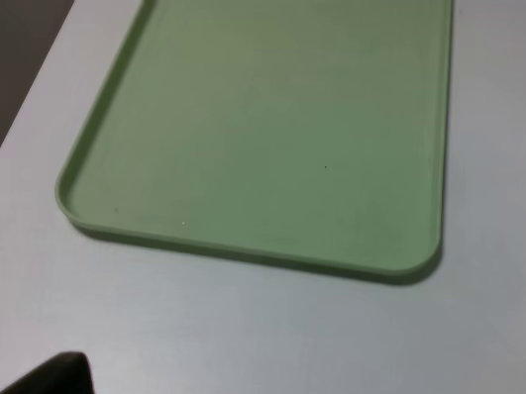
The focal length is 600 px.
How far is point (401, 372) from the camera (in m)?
0.354
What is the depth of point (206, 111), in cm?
45.2
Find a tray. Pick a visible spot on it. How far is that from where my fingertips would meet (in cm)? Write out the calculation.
Where the fingertips would meet: pixel (338, 388), depth ≈ 12.4 cm
Tray: pixel (269, 131), depth ≈ 44.5 cm
Forward = object depth − fingertip depth = 44.5 − 12.4 = 32.1 cm
Right of the fingertips ≈ -4.2 cm
Down from the fingertips ≈ -11.2 cm
Total distance = √(forward² + right² + down²) = √(32.1² + (-4.2)² + (-11.2)²) = 34.3 cm
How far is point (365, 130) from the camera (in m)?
0.451
